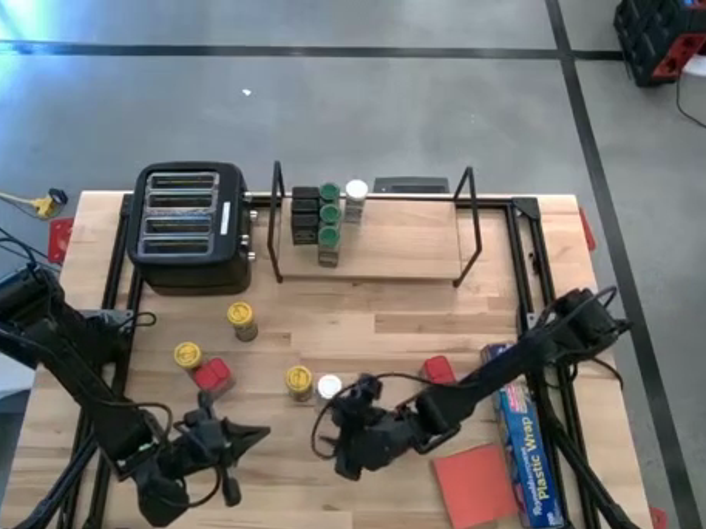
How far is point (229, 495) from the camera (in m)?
0.715
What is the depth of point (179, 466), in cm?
72.9
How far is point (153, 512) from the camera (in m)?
0.649
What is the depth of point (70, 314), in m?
0.783
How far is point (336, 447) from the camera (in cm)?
83.7
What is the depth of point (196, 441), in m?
0.716
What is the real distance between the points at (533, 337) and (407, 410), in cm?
21.9
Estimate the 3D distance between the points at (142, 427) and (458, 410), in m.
0.457
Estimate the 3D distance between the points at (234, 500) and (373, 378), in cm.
31.4
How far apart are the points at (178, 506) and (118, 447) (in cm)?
12.0
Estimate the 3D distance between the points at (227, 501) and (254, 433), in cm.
11.8
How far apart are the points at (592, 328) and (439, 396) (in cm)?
23.1
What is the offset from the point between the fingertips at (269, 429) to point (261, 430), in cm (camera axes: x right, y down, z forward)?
-1.1, -0.1, -1.1
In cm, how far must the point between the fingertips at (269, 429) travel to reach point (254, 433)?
2.6
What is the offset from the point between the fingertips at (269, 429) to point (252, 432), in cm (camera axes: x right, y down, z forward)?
-2.6, 0.1, -1.4
